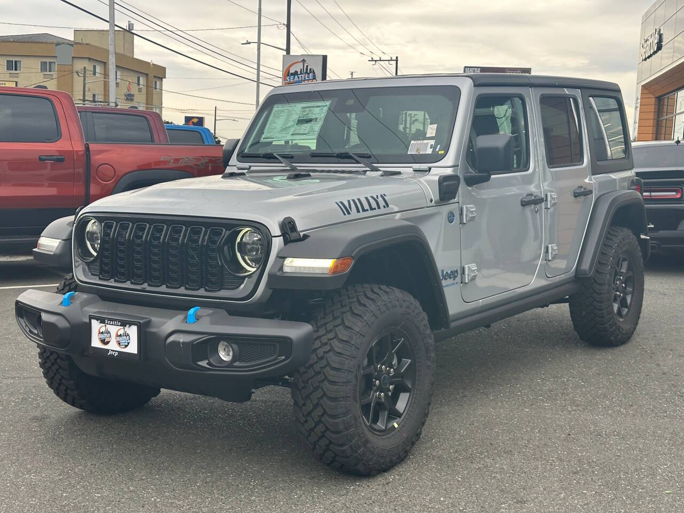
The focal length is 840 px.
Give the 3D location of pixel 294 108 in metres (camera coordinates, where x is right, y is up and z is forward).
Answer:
(-0.30, 0.93, 5.26)

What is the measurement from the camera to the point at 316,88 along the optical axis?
528cm

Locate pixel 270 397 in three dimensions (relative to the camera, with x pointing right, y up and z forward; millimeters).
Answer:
(-423, -837, 4969)

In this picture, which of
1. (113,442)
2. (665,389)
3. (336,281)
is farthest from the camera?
(665,389)

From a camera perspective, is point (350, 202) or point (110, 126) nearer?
point (350, 202)

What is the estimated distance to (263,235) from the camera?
3.51 metres

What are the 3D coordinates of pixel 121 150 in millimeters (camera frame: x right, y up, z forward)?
(-2465, 1180, 9383)

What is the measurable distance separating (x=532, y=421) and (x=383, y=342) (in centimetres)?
122

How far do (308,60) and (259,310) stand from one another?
34045mm

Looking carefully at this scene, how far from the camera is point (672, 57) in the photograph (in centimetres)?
2969

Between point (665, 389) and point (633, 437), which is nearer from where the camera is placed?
point (633, 437)

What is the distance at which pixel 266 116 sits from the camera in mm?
5398

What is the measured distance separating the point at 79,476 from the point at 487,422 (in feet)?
6.93

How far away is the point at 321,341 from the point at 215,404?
4.97 ft

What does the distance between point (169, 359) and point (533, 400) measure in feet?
8.03

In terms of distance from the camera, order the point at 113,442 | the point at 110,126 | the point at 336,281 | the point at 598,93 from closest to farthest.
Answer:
the point at 336,281, the point at 113,442, the point at 598,93, the point at 110,126

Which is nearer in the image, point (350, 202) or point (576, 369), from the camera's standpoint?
point (350, 202)

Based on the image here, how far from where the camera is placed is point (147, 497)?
354 centimetres

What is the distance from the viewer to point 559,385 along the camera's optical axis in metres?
5.30

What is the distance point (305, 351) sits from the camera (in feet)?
11.2

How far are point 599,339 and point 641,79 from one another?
3484cm

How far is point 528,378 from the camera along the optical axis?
5.47 m

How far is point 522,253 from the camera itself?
5117 millimetres
